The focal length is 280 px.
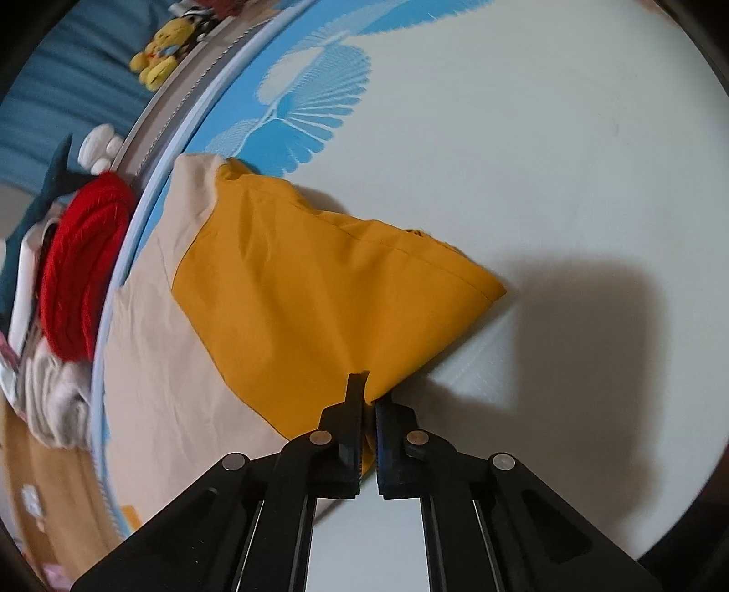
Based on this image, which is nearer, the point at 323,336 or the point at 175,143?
the point at 323,336

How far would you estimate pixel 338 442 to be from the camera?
3.17 inches

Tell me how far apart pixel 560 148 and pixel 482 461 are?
6.56 inches

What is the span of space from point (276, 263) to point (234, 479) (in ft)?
0.411

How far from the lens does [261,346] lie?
0.153 meters

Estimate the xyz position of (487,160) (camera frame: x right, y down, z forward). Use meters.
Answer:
(0.071, -0.086, 0.137)

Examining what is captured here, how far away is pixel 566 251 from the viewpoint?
0.110 m

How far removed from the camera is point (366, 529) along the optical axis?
0.409 feet

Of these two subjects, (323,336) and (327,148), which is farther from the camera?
(327,148)

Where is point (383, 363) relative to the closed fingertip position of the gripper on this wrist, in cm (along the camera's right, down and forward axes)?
(0.6, -1.4, -1.0)

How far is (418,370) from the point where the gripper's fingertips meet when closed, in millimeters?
27

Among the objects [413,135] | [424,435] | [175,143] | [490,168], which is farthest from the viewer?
[175,143]

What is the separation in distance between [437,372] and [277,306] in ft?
0.307

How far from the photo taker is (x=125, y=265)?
401 millimetres

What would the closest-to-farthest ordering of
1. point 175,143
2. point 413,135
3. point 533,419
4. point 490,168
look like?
point 533,419, point 490,168, point 413,135, point 175,143

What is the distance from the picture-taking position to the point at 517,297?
12.0 cm

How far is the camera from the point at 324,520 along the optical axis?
0.137 m

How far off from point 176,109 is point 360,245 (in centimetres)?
116.3

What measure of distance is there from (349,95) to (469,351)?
0.797ft

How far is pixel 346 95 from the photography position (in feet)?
0.686

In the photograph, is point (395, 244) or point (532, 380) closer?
point (532, 380)

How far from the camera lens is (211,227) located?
20.8 centimetres

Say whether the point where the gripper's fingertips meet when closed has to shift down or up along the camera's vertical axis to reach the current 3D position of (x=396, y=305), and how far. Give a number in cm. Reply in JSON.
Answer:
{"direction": "up", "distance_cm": 3.8}

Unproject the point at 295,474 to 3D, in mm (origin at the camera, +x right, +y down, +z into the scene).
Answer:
(-19, 44, 64)

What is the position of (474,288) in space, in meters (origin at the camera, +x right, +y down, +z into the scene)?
(0.046, -0.009, 0.113)

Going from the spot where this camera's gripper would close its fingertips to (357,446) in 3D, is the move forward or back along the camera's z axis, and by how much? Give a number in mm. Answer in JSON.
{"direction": "back", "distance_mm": 50}

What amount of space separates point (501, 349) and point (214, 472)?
0.407 ft
